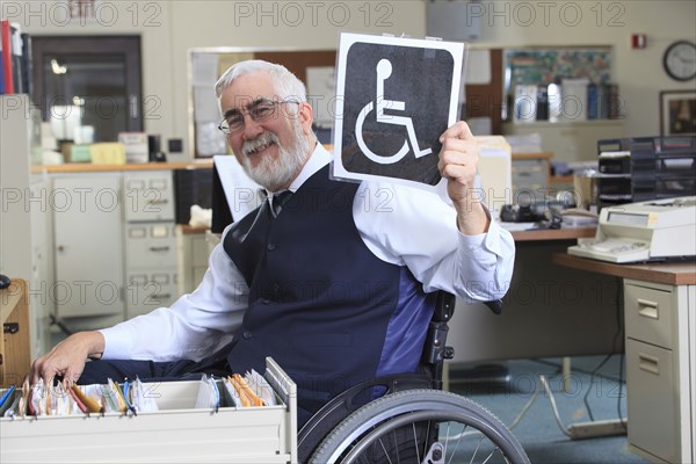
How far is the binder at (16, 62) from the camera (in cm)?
394.7
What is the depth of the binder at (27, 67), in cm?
418.4
